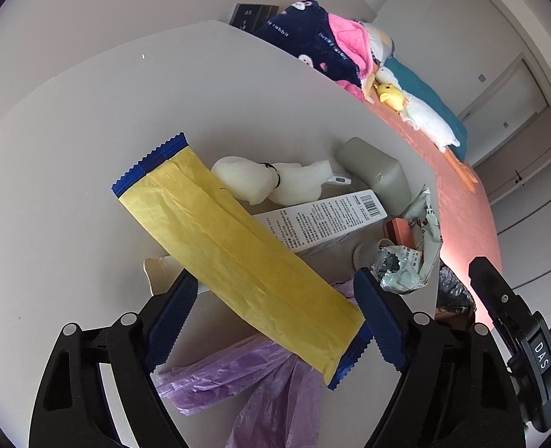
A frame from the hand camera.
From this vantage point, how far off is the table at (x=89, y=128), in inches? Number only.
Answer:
5.0
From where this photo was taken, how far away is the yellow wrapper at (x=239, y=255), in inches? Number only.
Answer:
3.7
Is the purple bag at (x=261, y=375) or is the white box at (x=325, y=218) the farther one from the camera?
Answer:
white box
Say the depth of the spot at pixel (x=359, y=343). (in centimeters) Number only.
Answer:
10.3
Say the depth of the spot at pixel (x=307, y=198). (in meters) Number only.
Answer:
0.144
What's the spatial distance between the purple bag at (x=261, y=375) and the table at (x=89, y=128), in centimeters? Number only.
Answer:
21.2
